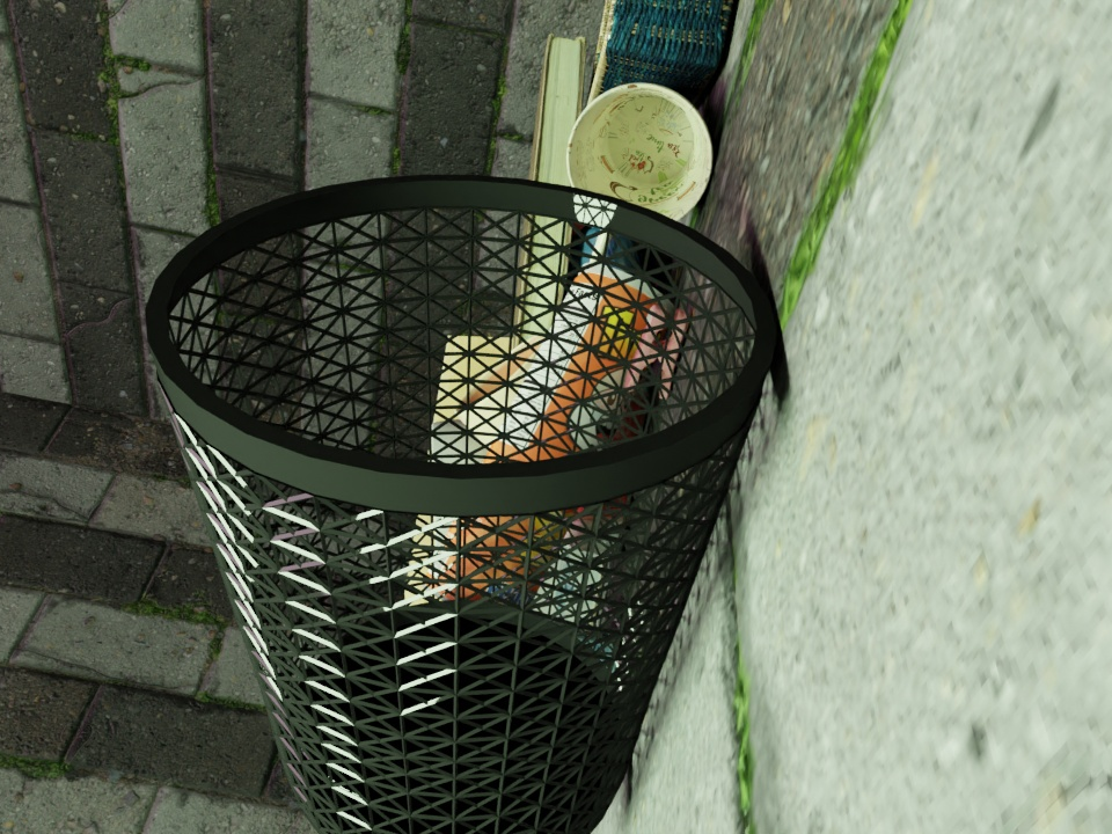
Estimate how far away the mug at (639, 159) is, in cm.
63.9
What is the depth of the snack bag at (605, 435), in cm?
69.0
